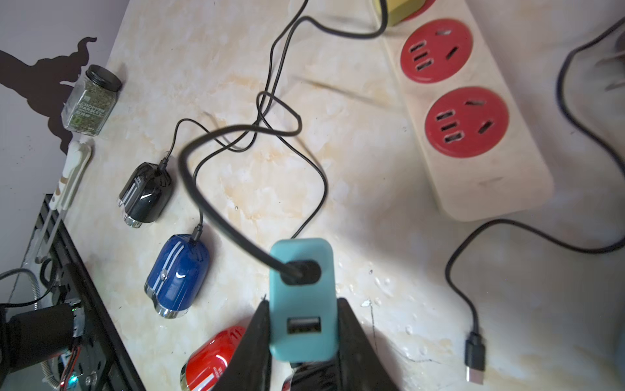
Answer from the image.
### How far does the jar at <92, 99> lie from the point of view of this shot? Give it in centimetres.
I'd estimate 35.6 cm.

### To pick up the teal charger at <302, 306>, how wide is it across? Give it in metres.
About 0.026 m across.

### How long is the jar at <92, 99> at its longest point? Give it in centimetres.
Probably 11.2 cm.

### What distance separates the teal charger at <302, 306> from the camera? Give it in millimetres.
That's 83 mm.

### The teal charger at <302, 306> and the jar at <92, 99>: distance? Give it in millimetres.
It comes to 474 mm.

